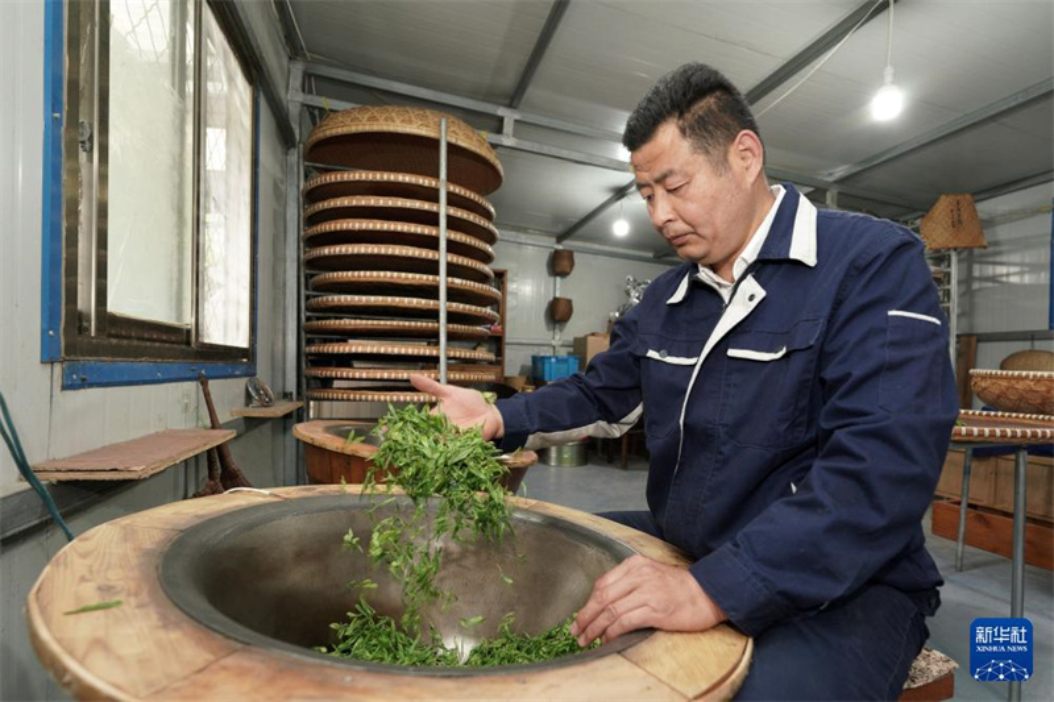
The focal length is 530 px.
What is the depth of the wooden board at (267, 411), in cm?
286.1
